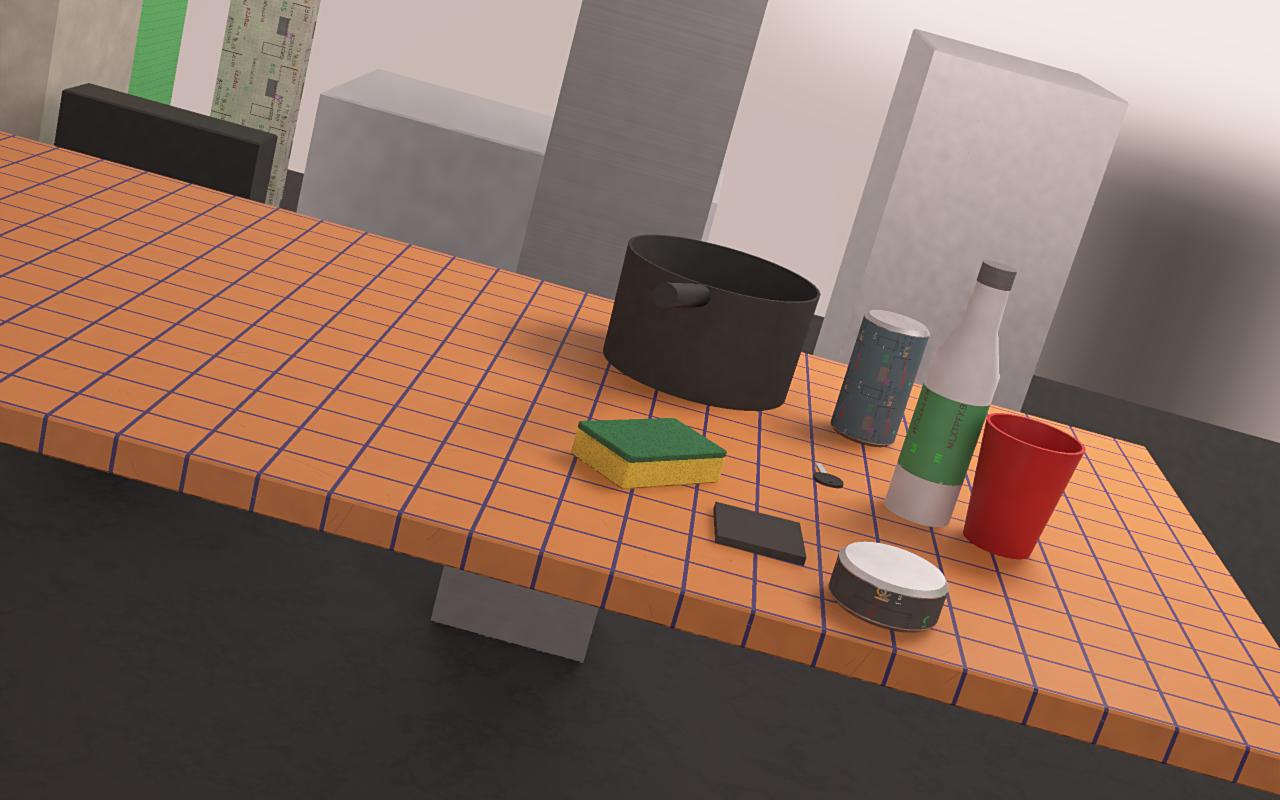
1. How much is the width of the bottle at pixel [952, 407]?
Around 0.2ft across.
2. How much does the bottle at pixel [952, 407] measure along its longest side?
Estimated 0.8ft.
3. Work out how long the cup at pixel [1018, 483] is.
Approximately 0.4ft.
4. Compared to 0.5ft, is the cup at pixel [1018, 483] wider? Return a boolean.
False
